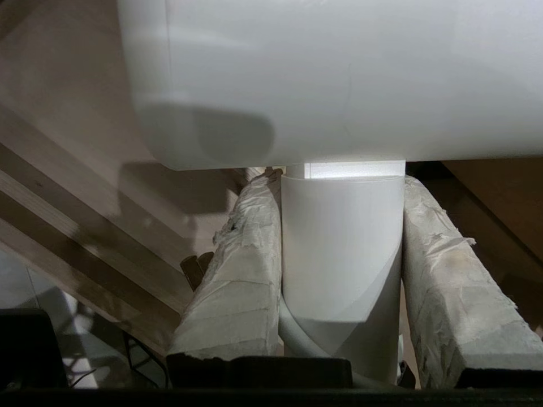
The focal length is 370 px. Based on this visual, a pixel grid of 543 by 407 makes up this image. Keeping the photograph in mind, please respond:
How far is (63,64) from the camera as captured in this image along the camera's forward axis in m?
0.545

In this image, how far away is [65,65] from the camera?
0.545 m

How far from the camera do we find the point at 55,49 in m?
0.543

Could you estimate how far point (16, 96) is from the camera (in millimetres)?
535

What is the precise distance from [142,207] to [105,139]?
11.1 centimetres

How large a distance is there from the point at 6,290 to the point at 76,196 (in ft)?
0.634

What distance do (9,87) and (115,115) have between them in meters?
0.134

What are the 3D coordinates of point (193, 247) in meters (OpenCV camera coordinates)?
(-0.120, 0.069, 0.586)

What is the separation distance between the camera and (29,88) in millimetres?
538

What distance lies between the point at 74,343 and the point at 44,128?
33.5 centimetres

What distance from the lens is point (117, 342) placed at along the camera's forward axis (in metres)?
0.621

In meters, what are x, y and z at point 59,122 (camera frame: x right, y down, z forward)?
(-0.298, -0.115, 0.546)

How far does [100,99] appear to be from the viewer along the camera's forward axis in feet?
1.823

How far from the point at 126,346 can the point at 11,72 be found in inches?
17.26

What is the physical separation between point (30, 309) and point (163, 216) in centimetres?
25.4

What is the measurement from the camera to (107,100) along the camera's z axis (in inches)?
21.91

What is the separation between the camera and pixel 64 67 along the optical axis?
1.789 feet

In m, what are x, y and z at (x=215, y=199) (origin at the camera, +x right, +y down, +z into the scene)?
(-0.087, -0.006, 0.588)
